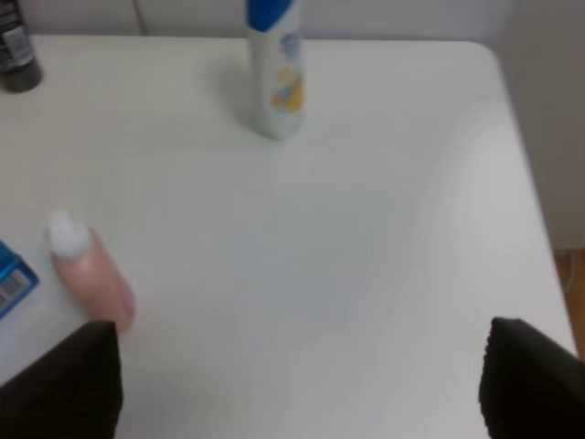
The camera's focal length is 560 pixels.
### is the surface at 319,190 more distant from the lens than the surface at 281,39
yes

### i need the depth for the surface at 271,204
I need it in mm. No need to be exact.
It's 509 mm away.

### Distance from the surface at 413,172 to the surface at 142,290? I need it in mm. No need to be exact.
Looks like 272 mm.

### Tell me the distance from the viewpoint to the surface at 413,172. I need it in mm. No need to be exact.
I'd say 537 mm.

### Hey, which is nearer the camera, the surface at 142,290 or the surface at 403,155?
the surface at 142,290

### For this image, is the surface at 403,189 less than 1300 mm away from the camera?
yes

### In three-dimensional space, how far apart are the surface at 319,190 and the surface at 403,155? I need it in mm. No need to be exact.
About 96 mm, straight-line.

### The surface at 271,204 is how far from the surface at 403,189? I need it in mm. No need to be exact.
roughly 125 mm

